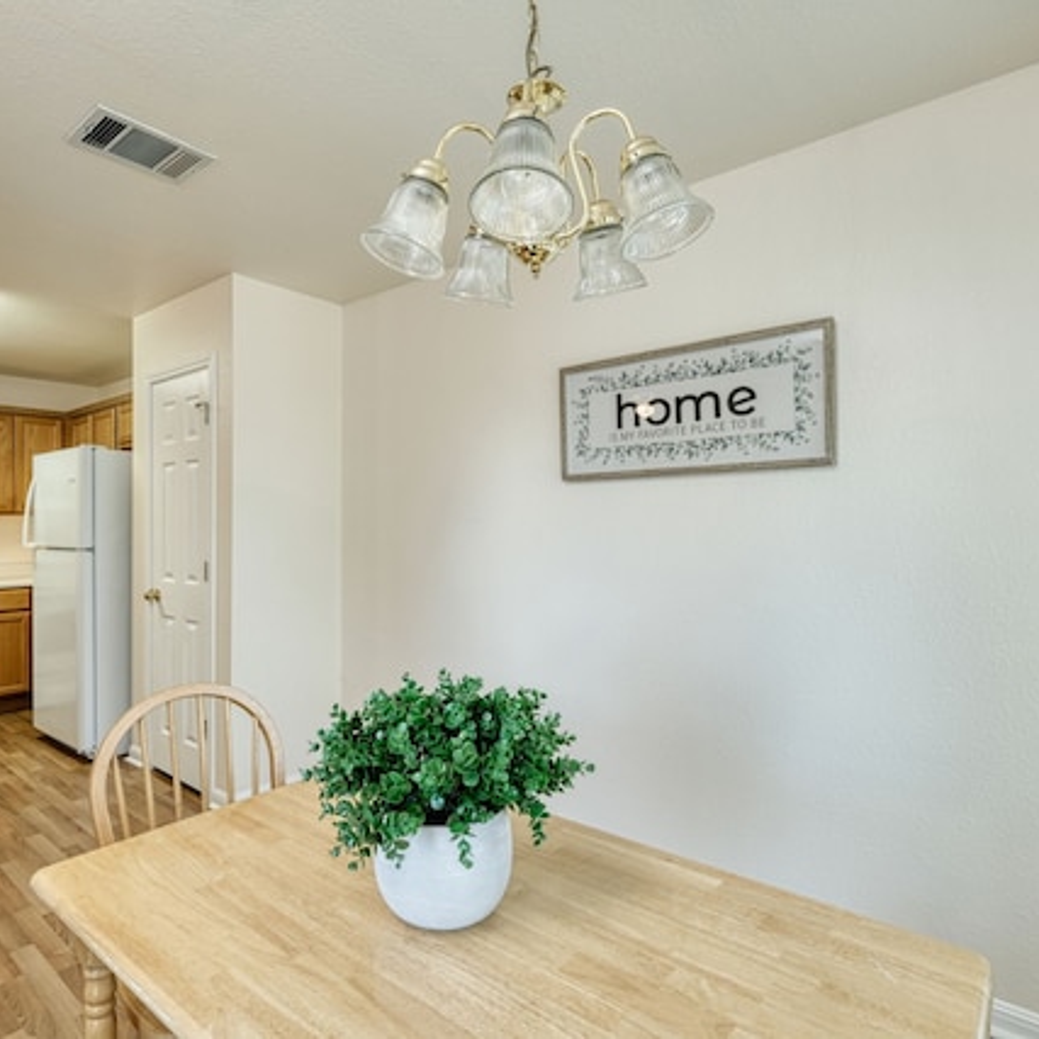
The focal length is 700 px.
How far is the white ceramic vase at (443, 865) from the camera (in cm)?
101.8
